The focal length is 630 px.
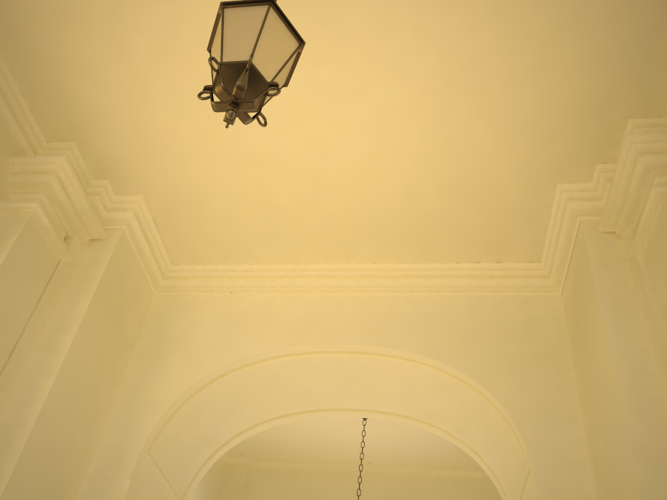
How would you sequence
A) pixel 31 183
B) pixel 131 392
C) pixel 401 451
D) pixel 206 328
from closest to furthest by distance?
pixel 31 183
pixel 131 392
pixel 206 328
pixel 401 451

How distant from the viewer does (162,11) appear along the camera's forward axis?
5290 mm

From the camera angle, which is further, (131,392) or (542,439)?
(131,392)

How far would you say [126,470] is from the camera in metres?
5.56

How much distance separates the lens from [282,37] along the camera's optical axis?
3.20 meters

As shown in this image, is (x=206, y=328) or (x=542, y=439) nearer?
(x=542, y=439)

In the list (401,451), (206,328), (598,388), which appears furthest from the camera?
(401,451)

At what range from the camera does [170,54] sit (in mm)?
5524

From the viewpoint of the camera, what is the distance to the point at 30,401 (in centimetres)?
503

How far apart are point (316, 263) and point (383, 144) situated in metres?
1.68

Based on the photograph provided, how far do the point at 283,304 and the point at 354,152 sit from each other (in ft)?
6.19

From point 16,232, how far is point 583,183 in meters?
5.05

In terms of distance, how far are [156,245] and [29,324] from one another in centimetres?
185

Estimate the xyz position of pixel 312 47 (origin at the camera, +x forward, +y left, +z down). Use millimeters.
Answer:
(5365, 170, -1603)

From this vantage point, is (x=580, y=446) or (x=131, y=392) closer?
(x=580, y=446)

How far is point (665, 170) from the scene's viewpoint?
508cm

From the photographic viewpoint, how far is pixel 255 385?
22.2ft

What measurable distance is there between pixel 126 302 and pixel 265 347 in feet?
4.98

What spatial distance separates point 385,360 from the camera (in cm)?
646

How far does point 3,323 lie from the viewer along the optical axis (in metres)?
5.10

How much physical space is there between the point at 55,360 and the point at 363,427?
5182mm

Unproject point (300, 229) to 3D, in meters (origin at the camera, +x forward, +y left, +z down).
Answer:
(6.70, 0.35, -0.20)

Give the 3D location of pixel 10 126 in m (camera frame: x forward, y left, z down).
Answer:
(5.90, 2.93, -1.11)
